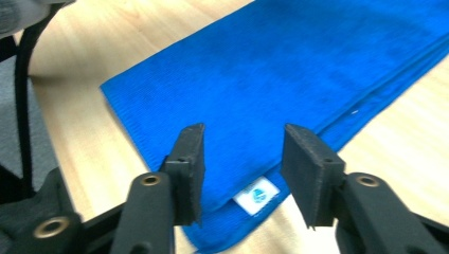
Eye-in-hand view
**Question:** In the real world, how long is the white label?
**Answer:** 2.2 cm

**Question:** Estimate the distance from the camera to the blue towel.
**Answer:** 18.5 cm

**Question:** How wide does the white label measure?
**Answer:** 1.4 cm

**Question:** camera to the white label distance pls
**Answer:** 13.6 cm

**Question:** what's the real distance the white label seen at (254, 197) to the blue towel seen at (306, 62)
**Answer:** 11.6 cm

